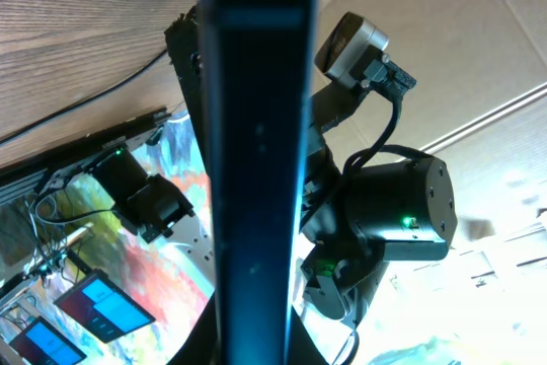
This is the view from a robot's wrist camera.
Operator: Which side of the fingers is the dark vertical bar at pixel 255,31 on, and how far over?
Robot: 0.1 centimeters right
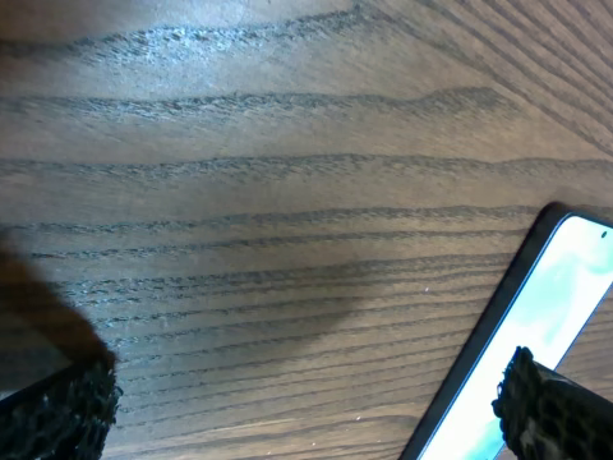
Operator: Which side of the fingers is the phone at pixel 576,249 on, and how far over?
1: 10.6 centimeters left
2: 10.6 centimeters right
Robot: 2: 10.6 centimeters right
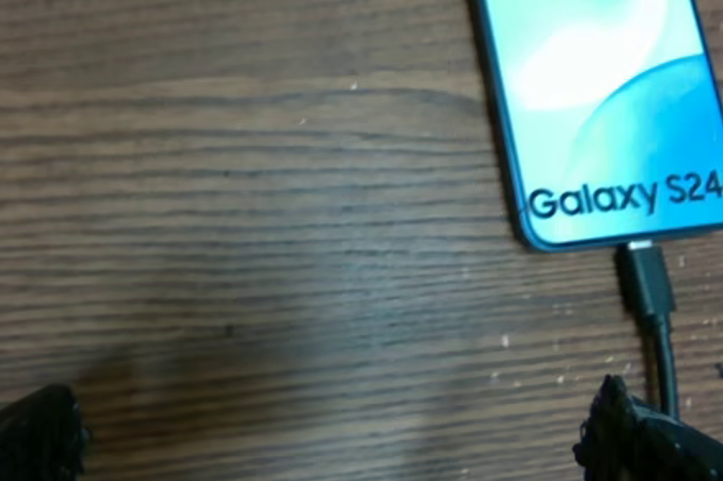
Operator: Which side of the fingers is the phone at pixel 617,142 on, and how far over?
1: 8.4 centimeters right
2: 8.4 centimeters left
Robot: 1: 8.4 centimeters right
